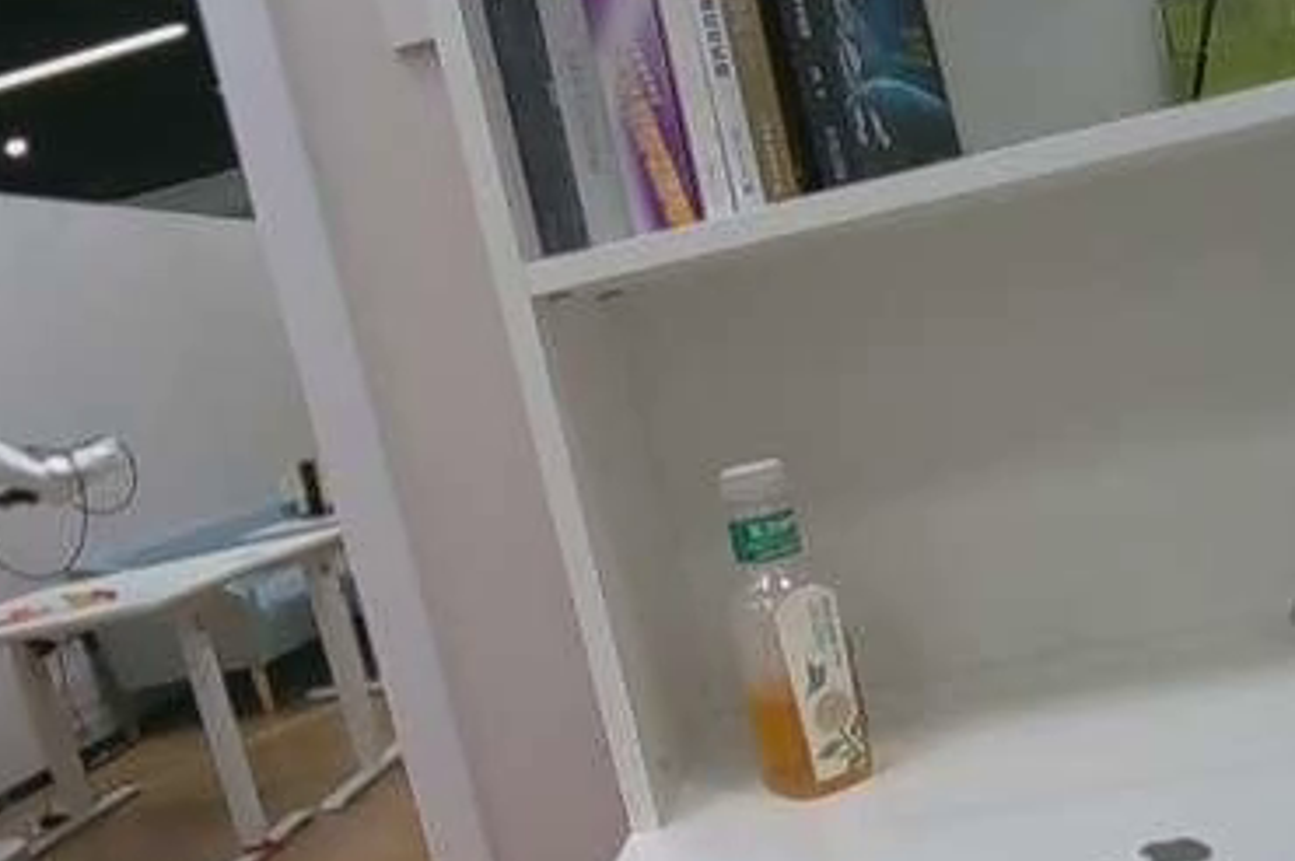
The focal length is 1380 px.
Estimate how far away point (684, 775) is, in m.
0.898
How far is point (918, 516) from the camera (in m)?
0.995
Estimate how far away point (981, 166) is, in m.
0.686
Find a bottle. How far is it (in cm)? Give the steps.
Pixel: (796, 659)
Edge pixels: (735, 640), (838, 619)
Size in the image = √((838 − 735)² + (640 − 619)²) = 105 px
Physical size ≈ 6.2 cm
Depth = focal length × physical size ÷ size in the image = 1380 × 6.2 ÷ 105 = 81.5 cm
